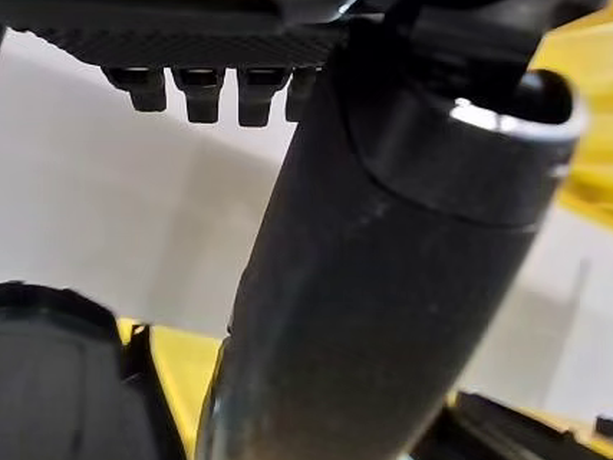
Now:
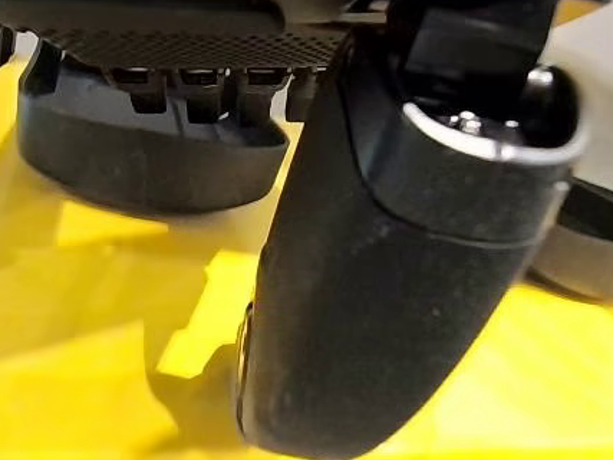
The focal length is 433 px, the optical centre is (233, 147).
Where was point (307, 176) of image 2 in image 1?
on the gripper
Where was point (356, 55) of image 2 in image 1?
on the gripper
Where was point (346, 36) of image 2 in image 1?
on the gripper
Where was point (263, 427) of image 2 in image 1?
on the gripper
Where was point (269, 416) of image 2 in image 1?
on the gripper
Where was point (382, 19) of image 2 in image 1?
on the gripper
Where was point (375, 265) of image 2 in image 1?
on the gripper
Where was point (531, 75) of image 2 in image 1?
on the gripper
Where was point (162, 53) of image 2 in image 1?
on the gripper
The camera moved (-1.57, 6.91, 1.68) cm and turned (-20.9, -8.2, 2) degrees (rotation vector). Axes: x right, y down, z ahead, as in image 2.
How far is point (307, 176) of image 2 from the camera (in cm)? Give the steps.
Match in image 1: it moves with the camera, so can't triangulate
Depth by eye ≈ 7.0 cm
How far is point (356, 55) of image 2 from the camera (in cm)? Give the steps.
Match in image 1: it moves with the camera, so can't triangulate
Depth by eye ≈ 6.3 cm
